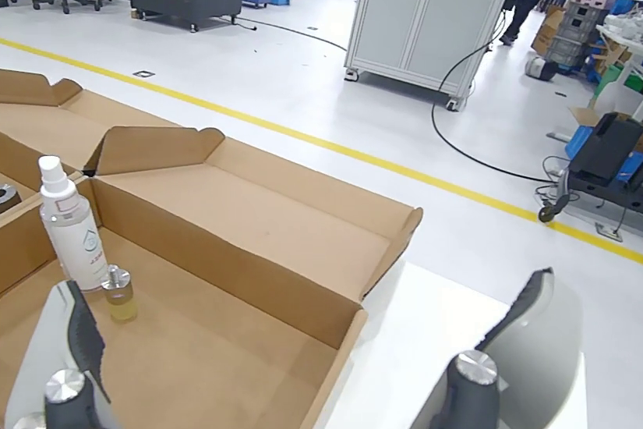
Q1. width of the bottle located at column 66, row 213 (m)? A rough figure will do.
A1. 0.04

